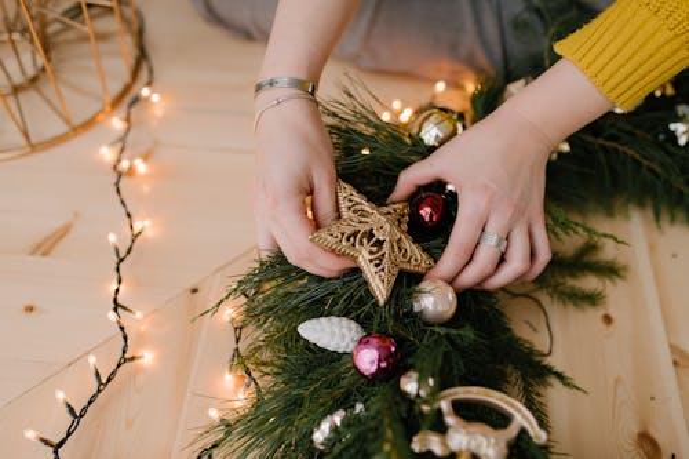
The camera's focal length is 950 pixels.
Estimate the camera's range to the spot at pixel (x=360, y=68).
53.2 in

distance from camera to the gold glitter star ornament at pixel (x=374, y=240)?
37.6 in

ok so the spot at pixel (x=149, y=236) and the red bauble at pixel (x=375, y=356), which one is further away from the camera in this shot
the spot at pixel (x=149, y=236)

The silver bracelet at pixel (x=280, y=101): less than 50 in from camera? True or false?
true

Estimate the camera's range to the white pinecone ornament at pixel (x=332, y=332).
36.6 in

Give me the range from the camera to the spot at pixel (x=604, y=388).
42.0 in

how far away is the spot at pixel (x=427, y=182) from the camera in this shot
40.4 in

